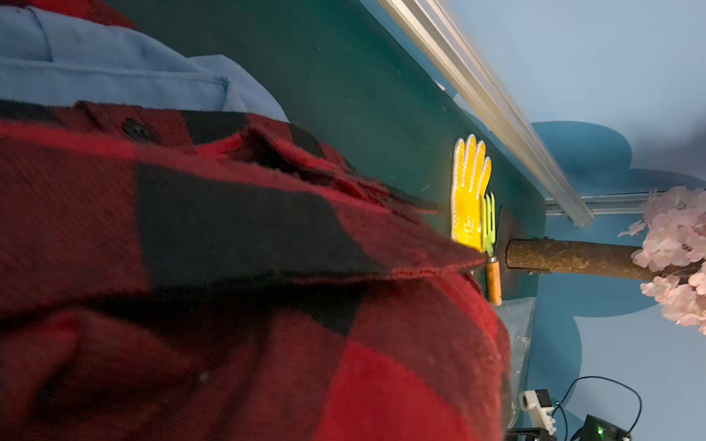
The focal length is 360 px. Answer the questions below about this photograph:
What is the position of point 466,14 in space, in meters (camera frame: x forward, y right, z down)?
(0.359, 0.114, -0.191)

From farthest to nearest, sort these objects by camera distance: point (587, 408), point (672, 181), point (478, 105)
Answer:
1. point (587, 408)
2. point (672, 181)
3. point (478, 105)

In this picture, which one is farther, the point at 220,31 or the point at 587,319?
the point at 587,319

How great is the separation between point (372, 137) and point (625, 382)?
793 mm

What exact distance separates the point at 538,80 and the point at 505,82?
38mm

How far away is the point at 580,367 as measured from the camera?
0.793m

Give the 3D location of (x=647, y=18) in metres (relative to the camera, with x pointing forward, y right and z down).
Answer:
(0.320, 0.270, -0.173)

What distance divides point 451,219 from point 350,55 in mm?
259

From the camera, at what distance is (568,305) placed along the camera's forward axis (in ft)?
2.692

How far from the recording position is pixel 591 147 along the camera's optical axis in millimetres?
559

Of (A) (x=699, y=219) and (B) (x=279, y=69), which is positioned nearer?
(B) (x=279, y=69)

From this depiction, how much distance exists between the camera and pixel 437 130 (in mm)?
473

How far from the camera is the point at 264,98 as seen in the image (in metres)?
0.246

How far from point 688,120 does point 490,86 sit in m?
0.284

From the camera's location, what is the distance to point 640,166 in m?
0.581

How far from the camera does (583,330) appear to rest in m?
0.796

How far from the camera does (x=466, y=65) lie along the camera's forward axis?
36.9 centimetres
